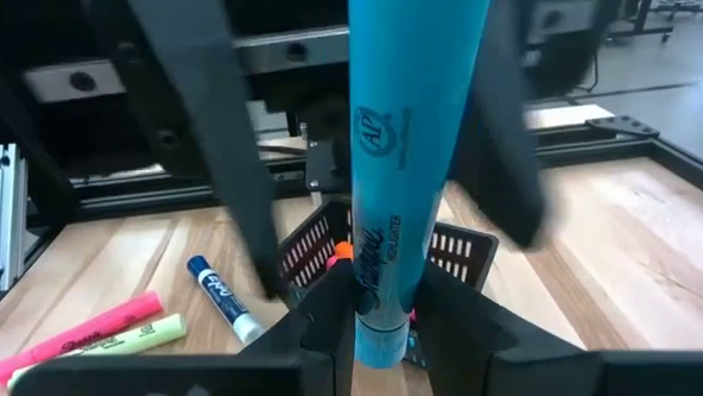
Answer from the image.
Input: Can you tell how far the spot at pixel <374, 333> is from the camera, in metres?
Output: 0.097 metres, roughly.
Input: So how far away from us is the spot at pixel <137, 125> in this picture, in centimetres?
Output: 12.8 centimetres or so.
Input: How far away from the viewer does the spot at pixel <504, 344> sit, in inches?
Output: It's roughly 2.4 inches from the lens.
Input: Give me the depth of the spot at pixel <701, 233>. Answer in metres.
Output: About 0.358 metres from the camera.
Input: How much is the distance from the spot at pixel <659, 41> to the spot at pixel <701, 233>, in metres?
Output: About 4.561 metres, straight-line.
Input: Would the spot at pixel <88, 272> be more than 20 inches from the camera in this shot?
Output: no
